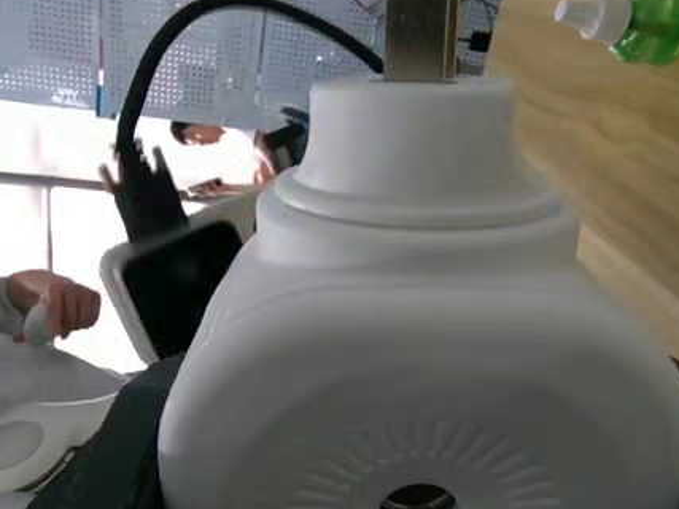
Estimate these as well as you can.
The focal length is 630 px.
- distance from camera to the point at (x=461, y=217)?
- 63 mm
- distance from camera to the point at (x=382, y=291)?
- 61 mm
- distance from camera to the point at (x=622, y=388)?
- 60 mm
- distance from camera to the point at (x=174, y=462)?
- 63 mm
